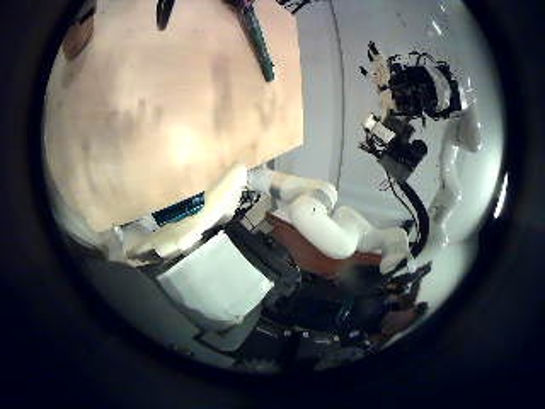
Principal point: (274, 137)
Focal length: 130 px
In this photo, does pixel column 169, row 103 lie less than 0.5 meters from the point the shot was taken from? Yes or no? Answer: Yes.
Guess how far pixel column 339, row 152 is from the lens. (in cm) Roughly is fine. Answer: 108 centimeters.
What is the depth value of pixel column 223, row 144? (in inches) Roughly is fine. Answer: 14 inches.
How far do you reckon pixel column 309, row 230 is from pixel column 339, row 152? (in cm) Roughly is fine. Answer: 97 centimeters.
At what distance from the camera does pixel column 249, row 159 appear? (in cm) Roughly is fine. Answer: 44 centimeters.
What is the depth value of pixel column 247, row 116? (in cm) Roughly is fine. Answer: 41 centimeters.
